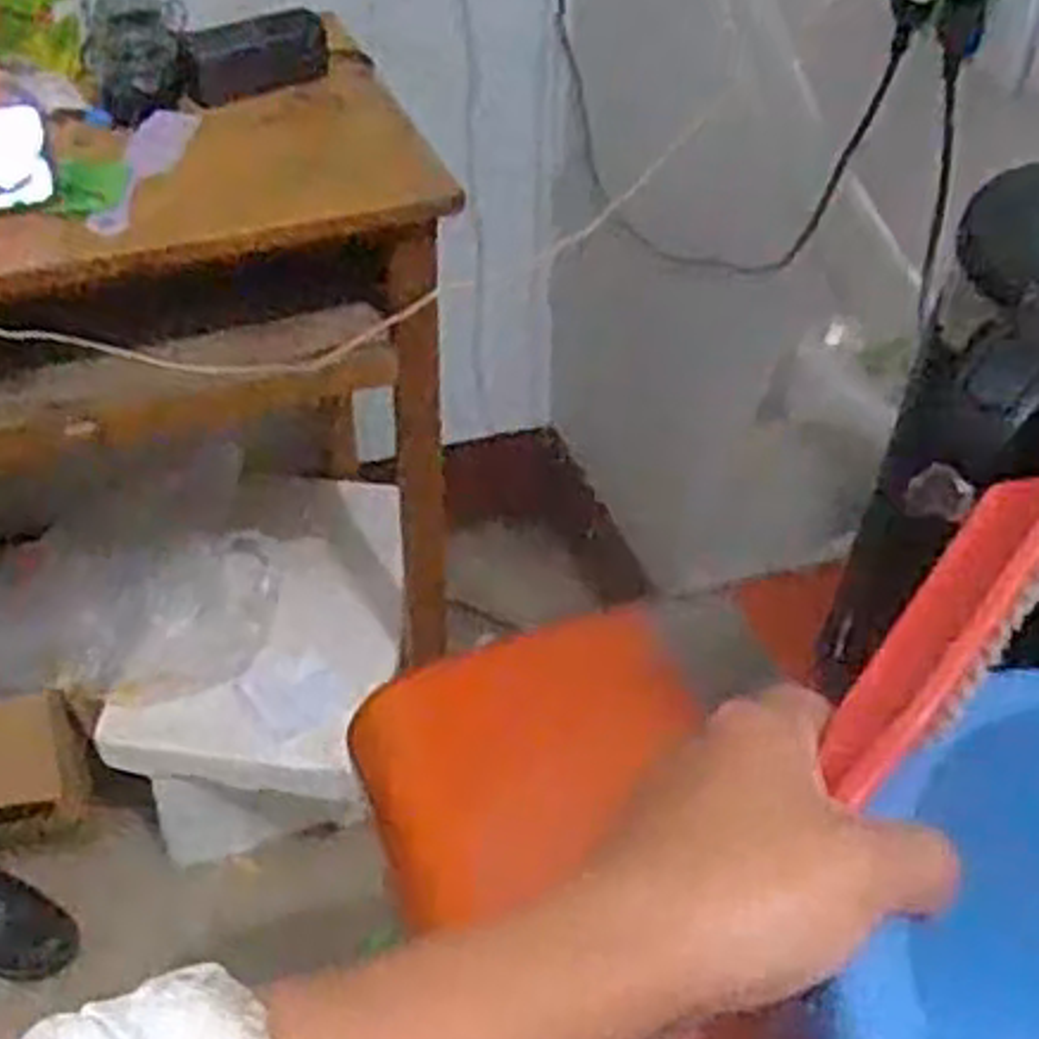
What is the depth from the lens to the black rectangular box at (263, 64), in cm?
104.9
